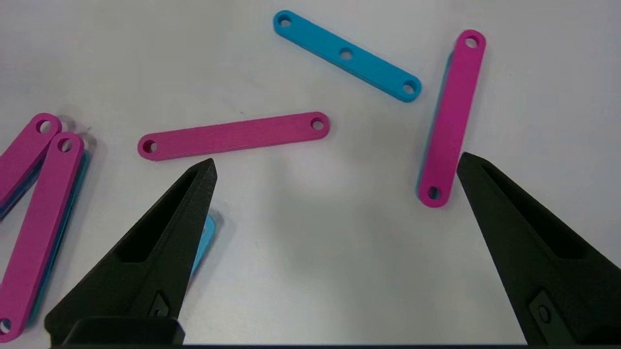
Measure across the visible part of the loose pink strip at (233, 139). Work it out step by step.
True size ≈ 1.9 cm
Edge pixels: (231, 122), (235, 150)
Apparent size = √((235 − 231)² + (150 − 122)²) = 28 px
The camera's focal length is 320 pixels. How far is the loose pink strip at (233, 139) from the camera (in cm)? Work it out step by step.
Depth = focal length × true size / apparent size = 320 × 1.9 / 28 = 21.7 cm
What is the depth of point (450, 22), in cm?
23.6
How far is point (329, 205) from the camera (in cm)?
21.1
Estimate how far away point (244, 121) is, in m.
0.212
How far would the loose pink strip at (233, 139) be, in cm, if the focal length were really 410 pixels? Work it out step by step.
Depth = focal length × true size / apparent size = 410 × 1.9 / 28 = 27.8 cm
